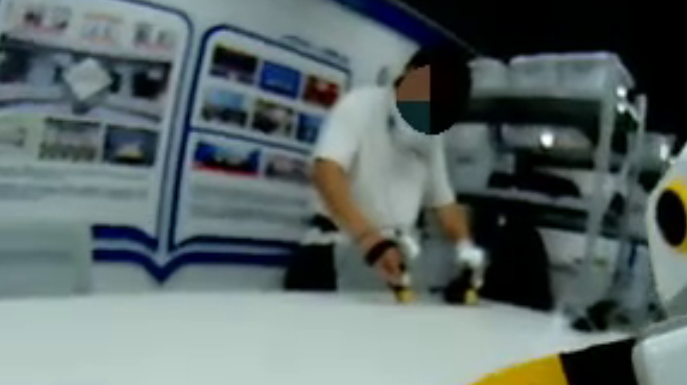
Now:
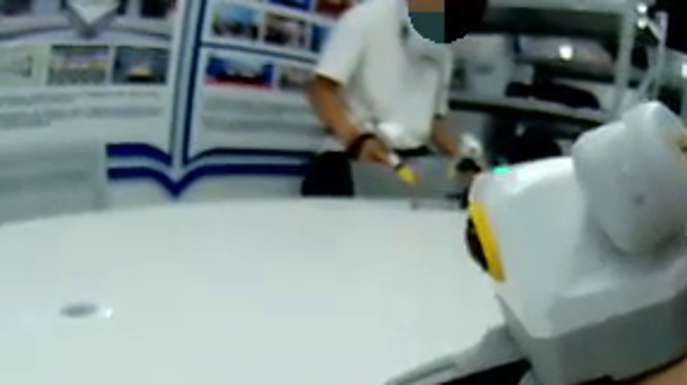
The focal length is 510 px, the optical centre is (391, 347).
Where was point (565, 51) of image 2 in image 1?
[546, 139]
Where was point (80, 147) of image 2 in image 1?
[67, 226]
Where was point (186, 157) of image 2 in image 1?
[171, 243]
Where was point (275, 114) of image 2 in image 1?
[260, 203]
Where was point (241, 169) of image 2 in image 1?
[225, 258]
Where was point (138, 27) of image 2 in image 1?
[129, 107]
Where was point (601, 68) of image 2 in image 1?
[582, 155]
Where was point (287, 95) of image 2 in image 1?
[272, 183]
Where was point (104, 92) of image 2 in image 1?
[94, 171]
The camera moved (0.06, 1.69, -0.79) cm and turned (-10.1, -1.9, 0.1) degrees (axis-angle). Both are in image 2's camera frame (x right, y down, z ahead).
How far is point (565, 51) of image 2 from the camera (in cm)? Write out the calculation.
Match in image 1: (546, 139)
Lens distortion: too large to triangulate
Estimated depth ~ 323.6 cm
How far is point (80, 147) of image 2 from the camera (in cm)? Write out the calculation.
Match in image 1: (67, 226)
Lens distortion: too large to triangulate
Estimated depth ~ 91.7 cm
